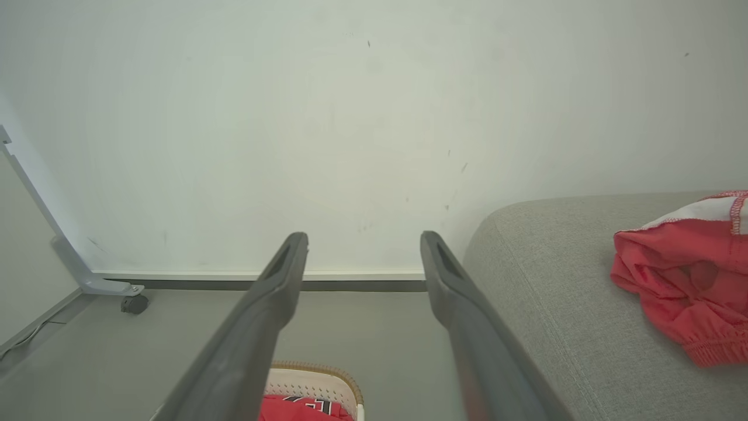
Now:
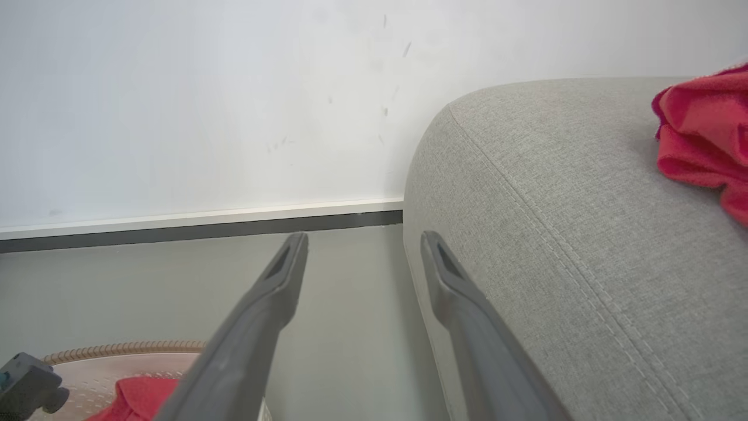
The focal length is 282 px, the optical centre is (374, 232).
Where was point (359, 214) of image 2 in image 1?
[422, 280]
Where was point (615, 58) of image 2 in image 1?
[634, 170]
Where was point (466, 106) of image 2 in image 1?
[504, 219]
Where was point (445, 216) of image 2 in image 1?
[488, 293]
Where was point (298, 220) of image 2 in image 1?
[374, 283]
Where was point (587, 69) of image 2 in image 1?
[610, 178]
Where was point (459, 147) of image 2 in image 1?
[498, 249]
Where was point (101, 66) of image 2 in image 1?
[264, 177]
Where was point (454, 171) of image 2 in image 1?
[494, 264]
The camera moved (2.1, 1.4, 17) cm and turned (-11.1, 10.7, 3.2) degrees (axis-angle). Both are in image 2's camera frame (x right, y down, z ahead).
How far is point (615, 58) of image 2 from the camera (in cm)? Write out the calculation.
In image 1: (634, 170)
Lens distortion: too large to triangulate
Estimated depth ≈ 43.2 cm
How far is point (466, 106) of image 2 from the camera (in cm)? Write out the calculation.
In image 1: (504, 219)
Lens distortion: small
Without the rotation = (504, 219) rotated by (11.1, -10.7, -3.2) degrees = (445, 160)
Parallax in y = 160 − 106 = 54 px
Pixels from centre = 160 − 232 = -72 px
Depth = (focal length × move down − pixels from centre × move ahead) ÷ parallax = (282 × 1.4 − (-72) × 17) ÷ 54 = (394.8 − (-1224)) ÷ 54 = 1618.8 ÷ 54 = 30.0 cm
